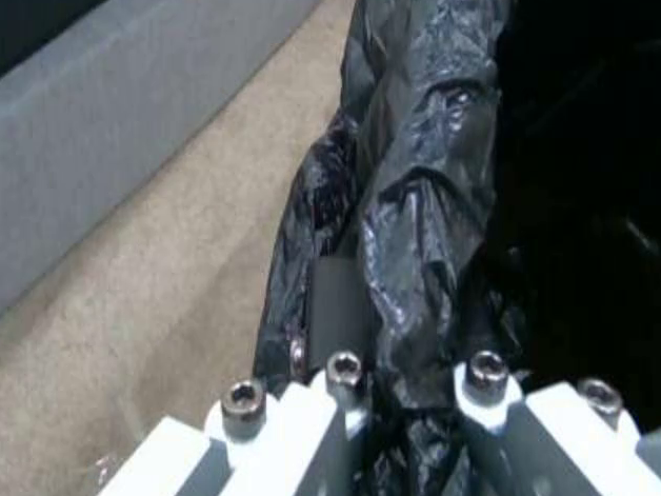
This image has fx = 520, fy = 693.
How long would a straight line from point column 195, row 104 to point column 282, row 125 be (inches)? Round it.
Between point column 195, row 104 and point column 282, row 125, the distance is 5in.
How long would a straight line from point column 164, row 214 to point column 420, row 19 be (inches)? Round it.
Between point column 164, row 214 and point column 420, row 19, the distance is 22in.
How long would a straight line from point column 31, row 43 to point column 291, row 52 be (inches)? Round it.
Between point column 31, row 43 and point column 291, row 52, the distance is 18in.
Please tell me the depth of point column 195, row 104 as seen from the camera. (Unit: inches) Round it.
As far as I can tell, point column 195, row 104 is 27in from the camera.
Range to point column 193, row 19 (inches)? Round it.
Point column 193, row 19 lies at roughly 25in from the camera.
